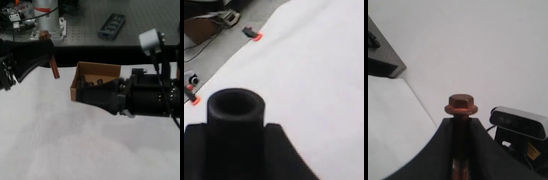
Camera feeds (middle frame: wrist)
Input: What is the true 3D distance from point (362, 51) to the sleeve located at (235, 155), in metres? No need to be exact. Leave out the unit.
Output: 0.41
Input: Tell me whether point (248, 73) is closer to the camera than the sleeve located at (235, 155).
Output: no
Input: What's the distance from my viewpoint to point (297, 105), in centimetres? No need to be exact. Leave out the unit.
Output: 49
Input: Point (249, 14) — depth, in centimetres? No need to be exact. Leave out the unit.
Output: 221
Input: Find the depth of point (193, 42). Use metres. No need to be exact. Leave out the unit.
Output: 2.38
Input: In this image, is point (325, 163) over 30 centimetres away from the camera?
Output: yes
